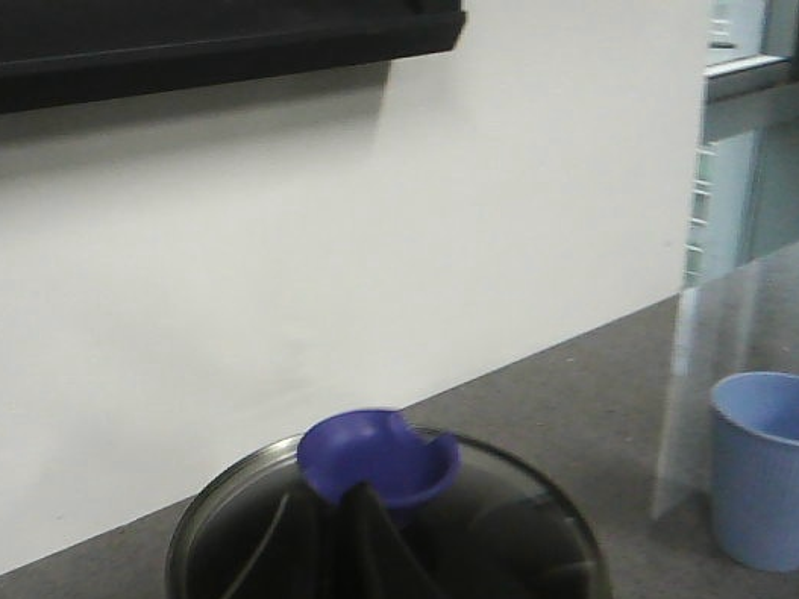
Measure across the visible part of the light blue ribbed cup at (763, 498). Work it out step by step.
True span ≈ 12.0 cm
Edges: (763, 372), (763, 569)
Span in the image = 569 - 372 = 197 px
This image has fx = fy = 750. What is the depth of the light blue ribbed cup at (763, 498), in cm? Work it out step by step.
Distance = focal length · true span / span in the image = 750 · 12.0 / 197 = 45.7 cm
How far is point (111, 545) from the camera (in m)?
0.52
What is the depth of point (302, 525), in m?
0.10
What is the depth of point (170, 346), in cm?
51.1
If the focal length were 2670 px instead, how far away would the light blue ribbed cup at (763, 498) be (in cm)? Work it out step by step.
Distance = focal length · true span / span in the image = 2670 · 12.0 / 197 = 162.6 cm
